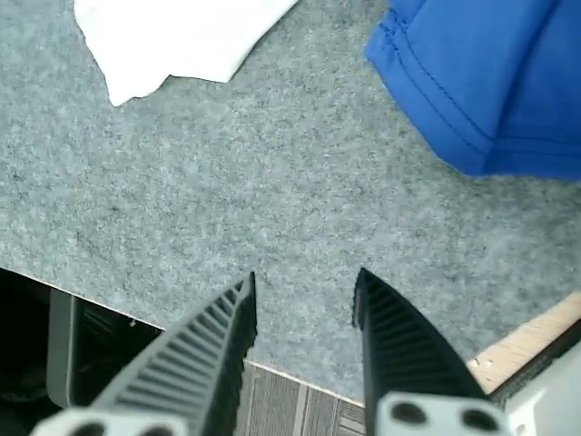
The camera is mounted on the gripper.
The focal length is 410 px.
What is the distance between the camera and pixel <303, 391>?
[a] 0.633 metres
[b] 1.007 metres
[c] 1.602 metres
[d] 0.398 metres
b
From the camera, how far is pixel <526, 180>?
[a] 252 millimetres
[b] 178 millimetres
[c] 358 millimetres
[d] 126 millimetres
b
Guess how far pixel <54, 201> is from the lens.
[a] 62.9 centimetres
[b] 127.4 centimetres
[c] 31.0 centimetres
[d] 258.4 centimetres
c
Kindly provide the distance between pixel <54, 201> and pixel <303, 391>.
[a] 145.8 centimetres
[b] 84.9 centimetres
b
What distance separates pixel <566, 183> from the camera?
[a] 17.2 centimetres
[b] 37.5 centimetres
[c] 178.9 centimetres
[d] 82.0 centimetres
a
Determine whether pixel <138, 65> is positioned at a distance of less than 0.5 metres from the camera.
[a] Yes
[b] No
a
